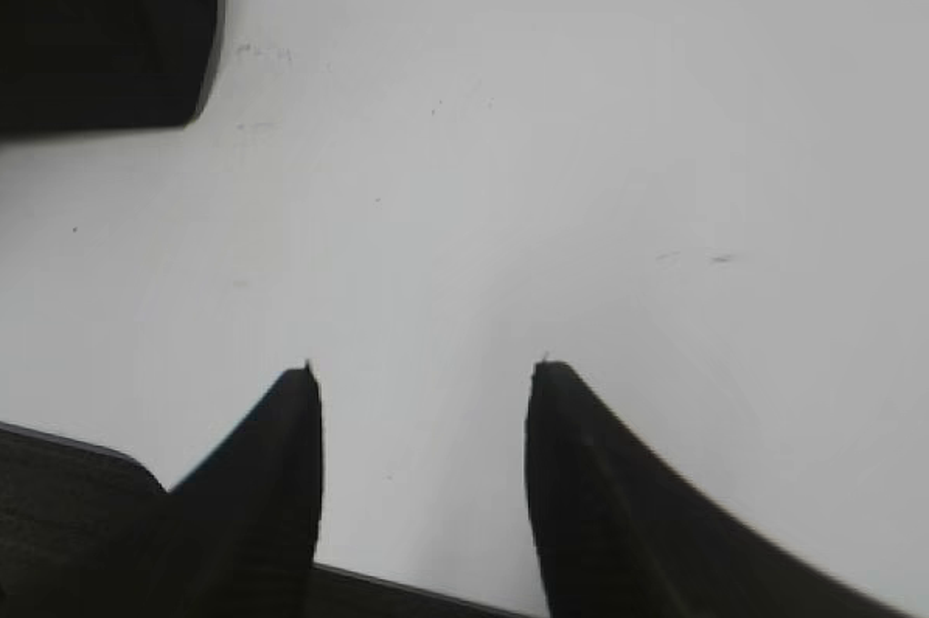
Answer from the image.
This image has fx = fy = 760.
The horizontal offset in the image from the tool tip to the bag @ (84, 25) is 15 centimetres left.
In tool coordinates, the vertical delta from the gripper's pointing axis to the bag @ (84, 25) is 3 centimetres up.
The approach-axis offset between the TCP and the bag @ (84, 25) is 28 centimetres.
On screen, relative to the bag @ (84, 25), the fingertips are lower.
